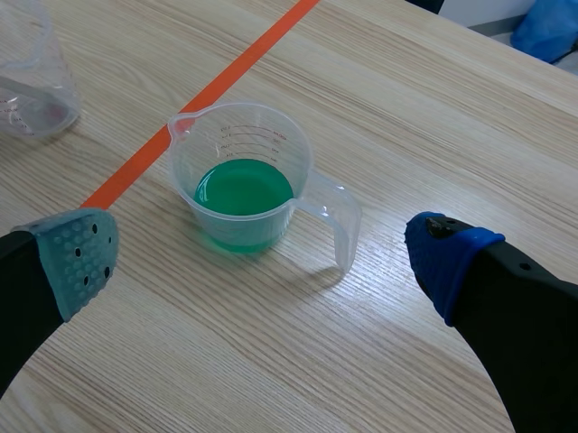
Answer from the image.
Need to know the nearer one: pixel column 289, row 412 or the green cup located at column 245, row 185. Pixel column 289, row 412.
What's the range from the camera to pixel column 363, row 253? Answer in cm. ~30.1 cm.
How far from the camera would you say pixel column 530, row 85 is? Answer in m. ~0.422 m.
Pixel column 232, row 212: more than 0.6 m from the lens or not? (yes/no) No.
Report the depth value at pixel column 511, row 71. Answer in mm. ~428 mm.
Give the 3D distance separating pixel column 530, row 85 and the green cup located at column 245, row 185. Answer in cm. ~37.4 cm.
